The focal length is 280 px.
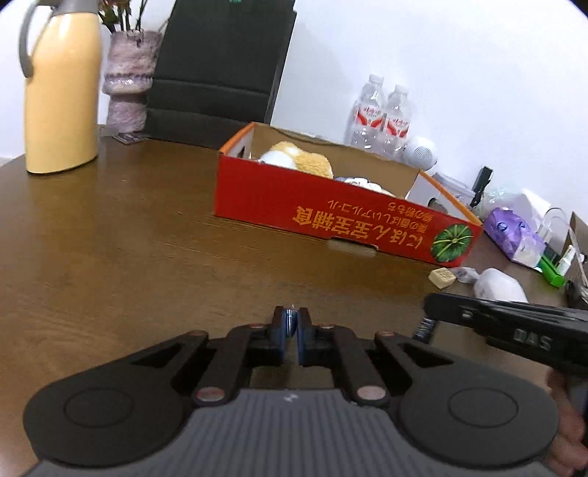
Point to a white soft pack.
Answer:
(500,290)

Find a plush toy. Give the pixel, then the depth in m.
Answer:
(305,161), 0.381 m

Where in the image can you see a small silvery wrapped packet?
(291, 316)

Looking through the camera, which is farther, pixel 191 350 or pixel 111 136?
pixel 111 136

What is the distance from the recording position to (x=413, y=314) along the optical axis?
234 mm

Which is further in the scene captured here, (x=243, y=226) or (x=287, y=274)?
(x=243, y=226)

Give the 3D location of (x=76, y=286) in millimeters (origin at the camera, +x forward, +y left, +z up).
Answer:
(163, 167, -30)

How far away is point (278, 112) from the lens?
568 mm

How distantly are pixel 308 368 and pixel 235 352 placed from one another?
0.10m

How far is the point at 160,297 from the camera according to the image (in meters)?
0.18

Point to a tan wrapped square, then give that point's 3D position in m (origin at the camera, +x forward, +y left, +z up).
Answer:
(443, 277), at (0.280, -0.172, -0.034)

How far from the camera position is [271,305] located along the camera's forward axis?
207 mm

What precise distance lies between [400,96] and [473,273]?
0.41 m

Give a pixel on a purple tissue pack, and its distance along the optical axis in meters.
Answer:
(515, 235), 0.423 meters

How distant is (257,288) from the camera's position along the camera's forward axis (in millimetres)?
217

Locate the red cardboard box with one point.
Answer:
[331, 216]

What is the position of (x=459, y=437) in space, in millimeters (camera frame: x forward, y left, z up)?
(38, -34, -39)

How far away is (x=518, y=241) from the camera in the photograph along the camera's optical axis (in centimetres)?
40.9

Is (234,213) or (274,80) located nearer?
(234,213)

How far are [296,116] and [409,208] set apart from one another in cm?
40.7

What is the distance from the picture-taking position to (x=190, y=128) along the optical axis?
476mm

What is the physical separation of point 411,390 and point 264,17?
1.809 ft

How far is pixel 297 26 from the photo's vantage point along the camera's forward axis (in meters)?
0.45
